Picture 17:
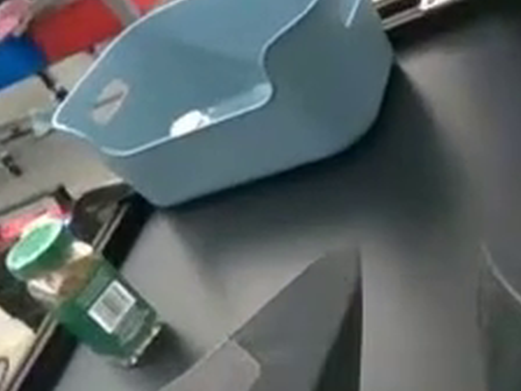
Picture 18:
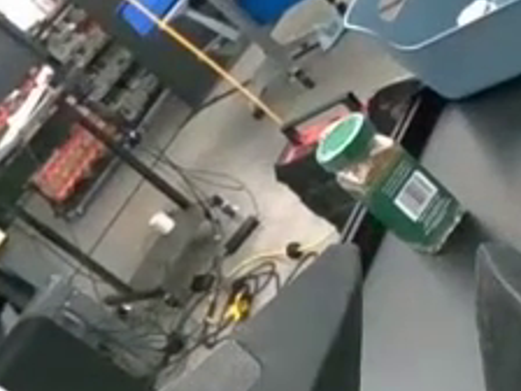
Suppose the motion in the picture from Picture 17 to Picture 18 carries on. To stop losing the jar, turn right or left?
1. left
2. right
2
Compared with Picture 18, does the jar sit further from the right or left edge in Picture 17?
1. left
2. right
2
